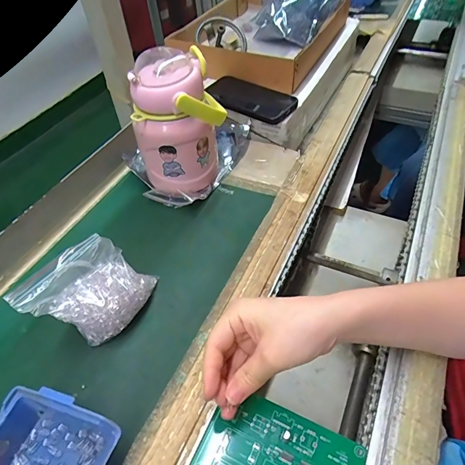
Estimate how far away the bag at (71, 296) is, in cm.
36.5
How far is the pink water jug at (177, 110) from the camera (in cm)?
45.2
